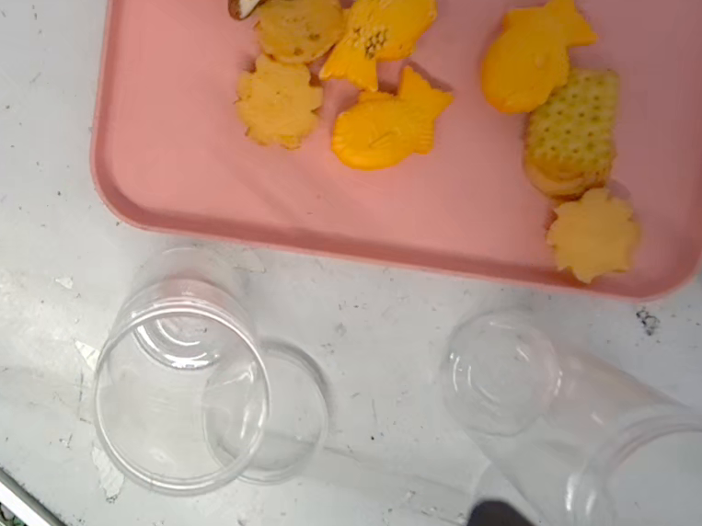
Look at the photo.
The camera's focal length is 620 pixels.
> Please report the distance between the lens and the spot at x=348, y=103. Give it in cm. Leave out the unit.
32.4
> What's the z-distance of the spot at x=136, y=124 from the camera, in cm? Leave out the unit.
30.0
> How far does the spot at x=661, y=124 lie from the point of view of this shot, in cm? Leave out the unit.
36.3
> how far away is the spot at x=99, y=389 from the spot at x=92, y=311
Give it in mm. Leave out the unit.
42
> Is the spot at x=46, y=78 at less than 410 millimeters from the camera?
Yes.
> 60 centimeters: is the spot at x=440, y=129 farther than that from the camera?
No.
